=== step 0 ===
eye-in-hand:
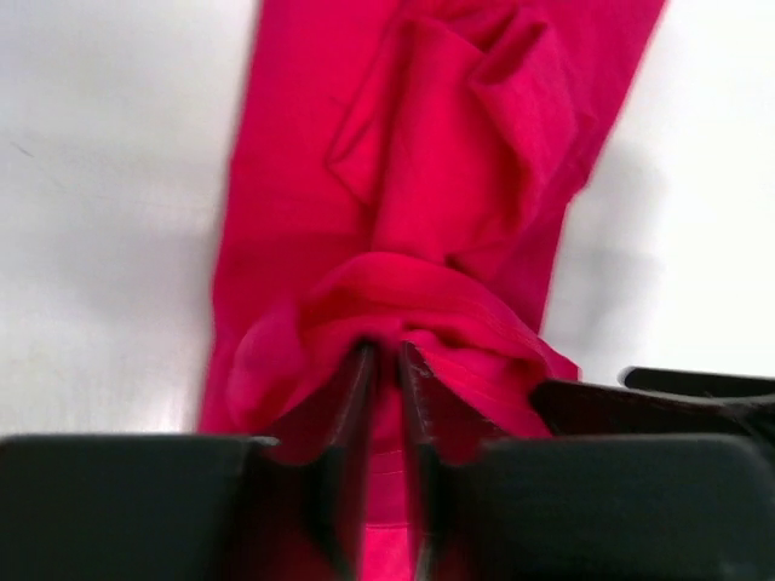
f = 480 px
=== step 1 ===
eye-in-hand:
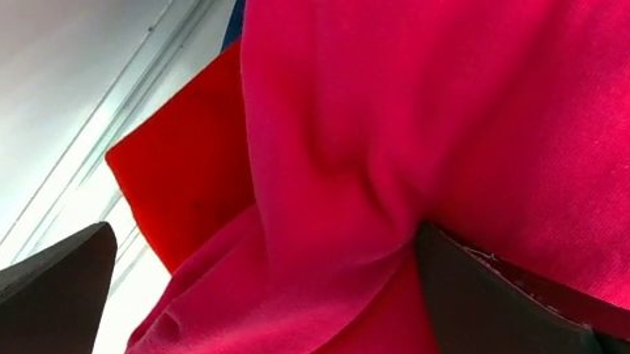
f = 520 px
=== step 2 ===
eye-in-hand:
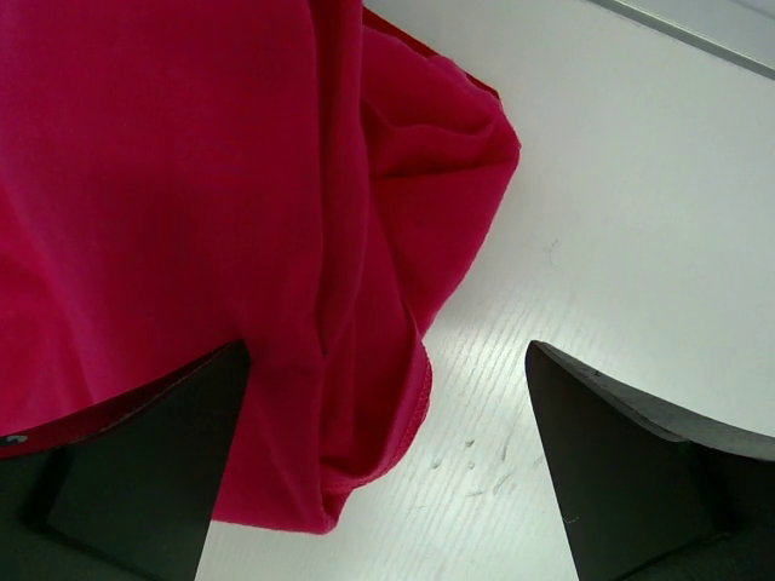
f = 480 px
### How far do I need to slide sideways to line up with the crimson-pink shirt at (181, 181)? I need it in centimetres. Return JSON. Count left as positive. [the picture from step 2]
{"left_cm": 5.6}

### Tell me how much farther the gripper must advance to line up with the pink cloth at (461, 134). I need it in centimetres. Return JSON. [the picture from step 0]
{"estimate_cm": 9.2}

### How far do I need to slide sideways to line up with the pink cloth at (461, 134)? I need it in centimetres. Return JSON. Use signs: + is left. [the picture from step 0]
{"left_cm": -3.4}

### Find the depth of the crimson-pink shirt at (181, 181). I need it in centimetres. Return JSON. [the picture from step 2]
{"estimate_cm": 13.8}

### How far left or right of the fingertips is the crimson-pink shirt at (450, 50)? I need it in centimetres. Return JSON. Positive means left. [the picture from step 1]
{"left_cm": -4.9}

